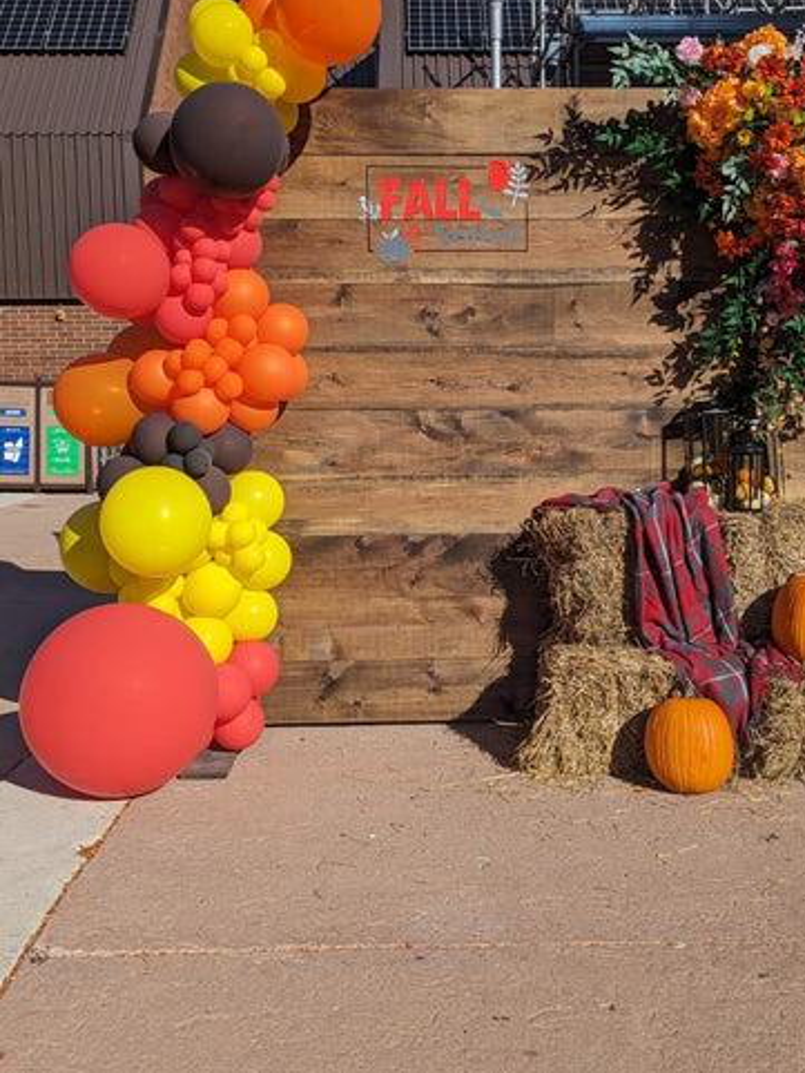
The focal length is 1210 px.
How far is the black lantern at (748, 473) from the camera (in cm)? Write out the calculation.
Edges: (751, 425), (751, 511)
Actual size ≈ 37.2 cm
Size in the image = 511 − 425 = 86 px
Depth = focal length × actual size / size in the image = 1210 × 37.2 / 86 = 523.4 cm
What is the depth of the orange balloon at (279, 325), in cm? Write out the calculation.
Edges: (257, 328), (308, 328)
Actual size ≈ 21.1 cm
Size in the image = 308 − 257 = 51 px
Depth = focal length × actual size / size in the image = 1210 × 21.1 / 51 = 500.6 cm
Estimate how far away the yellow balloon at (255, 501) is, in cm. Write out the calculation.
Edges: (232, 477), (283, 512)
Actual size ≈ 25.7 cm
Size in the image = √((283 − 232)² + (512 − 477)²) = 62 px
Depth = focal length × actual size / size in the image = 1210 × 25.7 / 62 = 501.6 cm
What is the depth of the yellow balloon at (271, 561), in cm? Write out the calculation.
Edges: (279, 534), (253, 590)
Actual size ≈ 25.9 cm
Size in the image = √((279 − 253)² + (590 − 534)²) = 62 px
Depth = focal length × actual size / size in the image = 1210 × 25.9 / 62 = 505.5 cm
